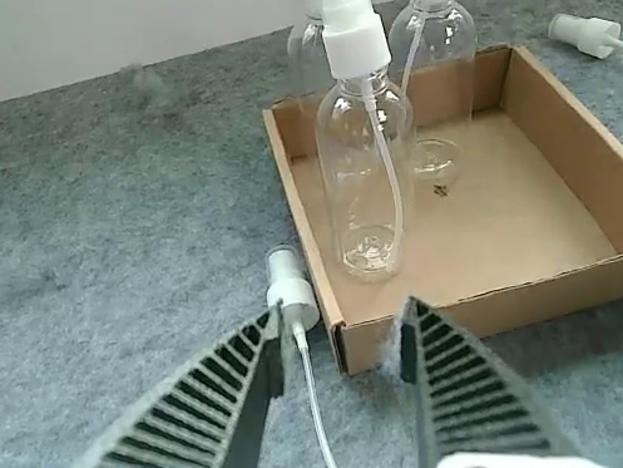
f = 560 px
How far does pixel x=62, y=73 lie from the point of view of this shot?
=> ~42.3 centimeters.
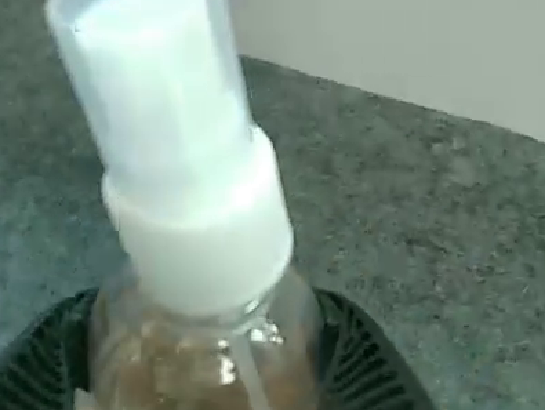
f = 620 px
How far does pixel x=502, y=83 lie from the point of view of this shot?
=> ~25.2 centimeters.
